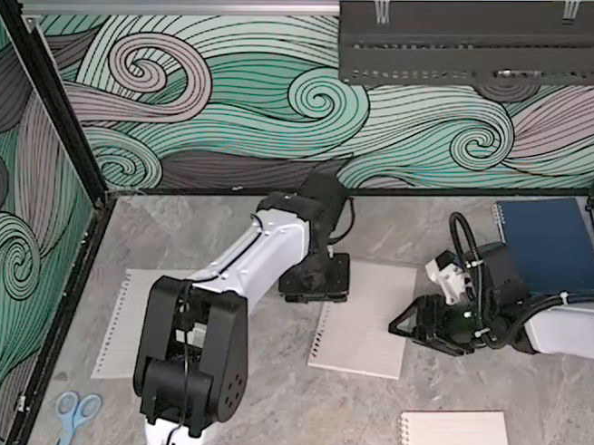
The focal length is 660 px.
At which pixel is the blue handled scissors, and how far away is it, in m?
(74, 410), 0.944 m
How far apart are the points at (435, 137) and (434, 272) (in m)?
0.316
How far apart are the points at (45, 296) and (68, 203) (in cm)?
17.8
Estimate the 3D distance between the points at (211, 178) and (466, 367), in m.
0.606
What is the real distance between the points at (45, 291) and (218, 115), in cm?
41.4
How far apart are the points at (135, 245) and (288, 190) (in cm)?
29.3
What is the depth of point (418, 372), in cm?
99.1
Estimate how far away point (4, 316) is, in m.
0.981
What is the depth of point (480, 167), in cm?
124.0
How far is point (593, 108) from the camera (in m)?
1.141
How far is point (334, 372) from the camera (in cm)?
99.7
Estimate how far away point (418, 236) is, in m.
1.170
